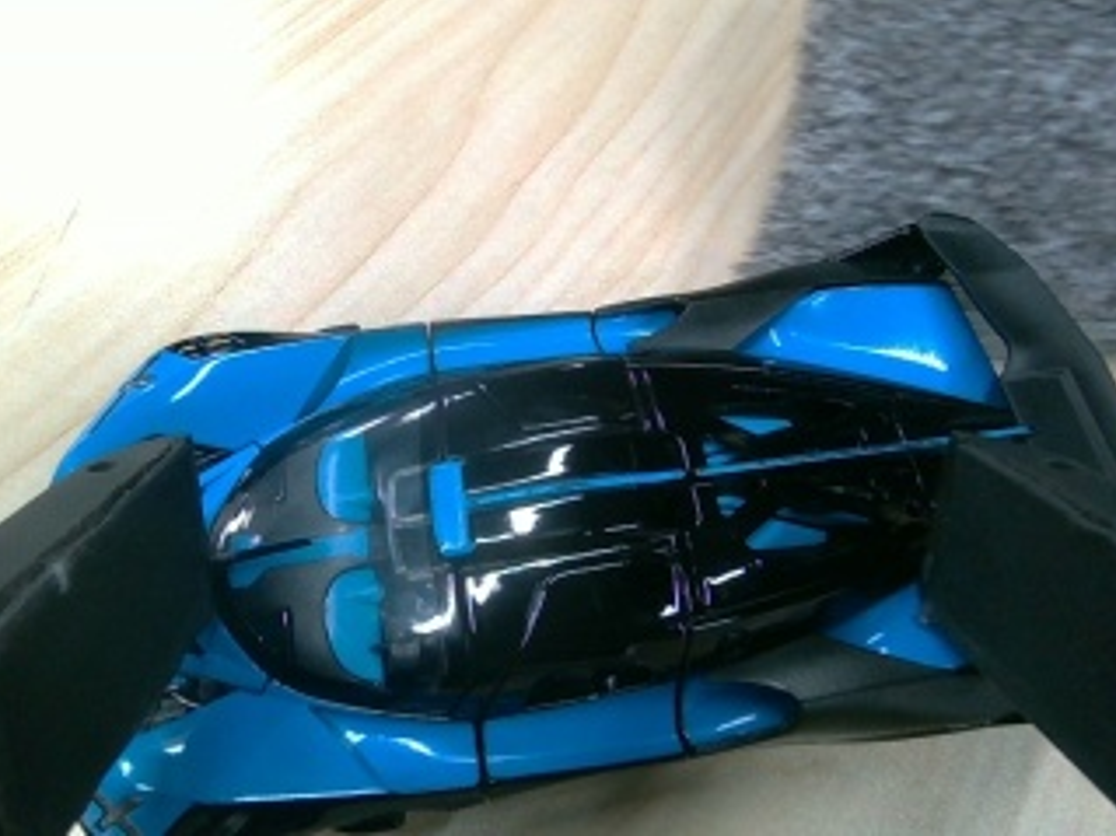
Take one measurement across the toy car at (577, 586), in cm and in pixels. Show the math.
Real span ≈ 6.2 cm
Opposite edges: (533, 315), (607, 767)
Span in pixels = √((607 − 533)² + (767 − 315)²) = 458 px
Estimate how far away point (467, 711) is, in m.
0.090
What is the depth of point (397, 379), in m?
0.108
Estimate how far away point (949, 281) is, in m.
0.108
